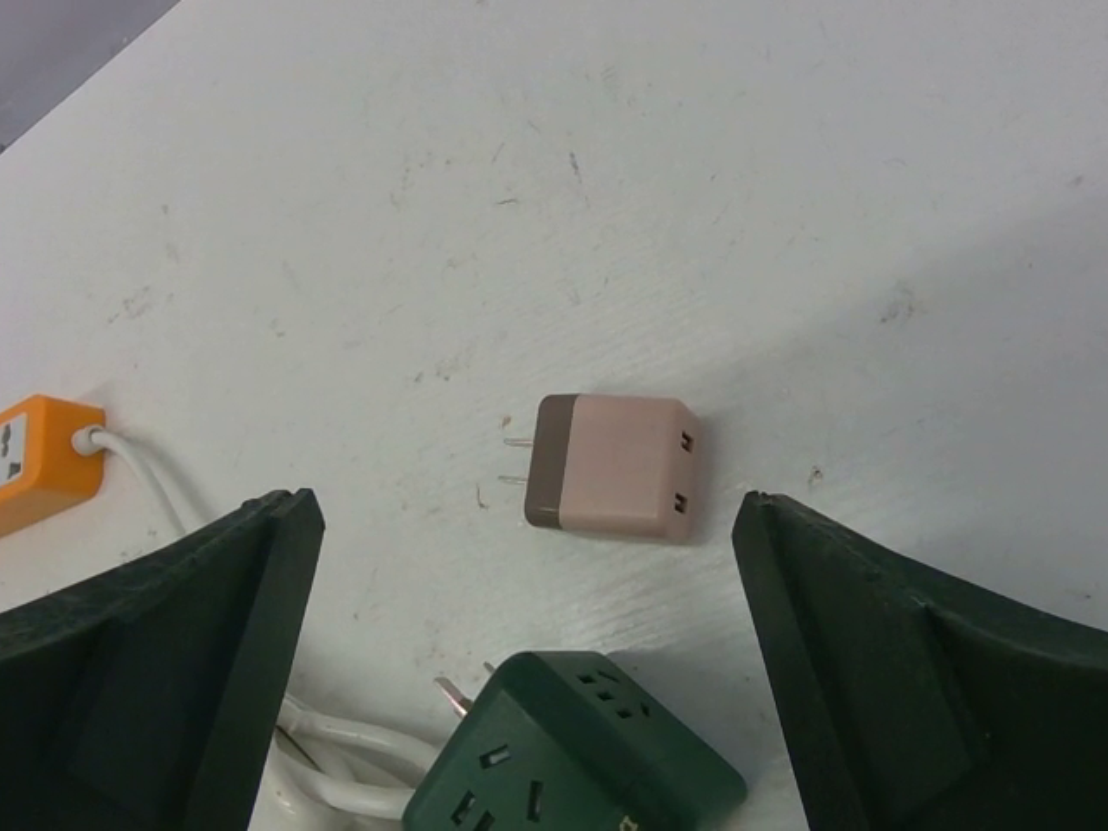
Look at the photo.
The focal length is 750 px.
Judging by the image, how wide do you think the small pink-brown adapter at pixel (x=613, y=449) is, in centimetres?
4.8cm
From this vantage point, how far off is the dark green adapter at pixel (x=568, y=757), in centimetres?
16.7cm
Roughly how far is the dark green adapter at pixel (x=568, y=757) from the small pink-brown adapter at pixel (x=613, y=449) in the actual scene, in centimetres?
8.4cm
